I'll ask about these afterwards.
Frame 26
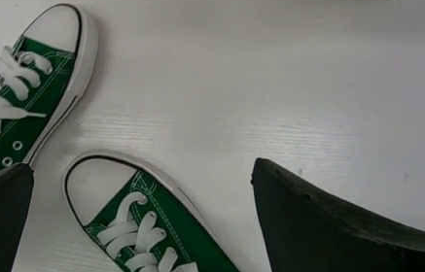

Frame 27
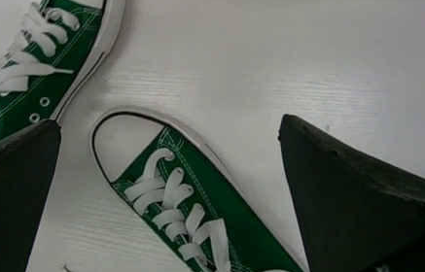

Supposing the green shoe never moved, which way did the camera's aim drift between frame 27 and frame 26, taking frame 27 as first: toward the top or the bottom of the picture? the top
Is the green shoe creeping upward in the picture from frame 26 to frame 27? yes
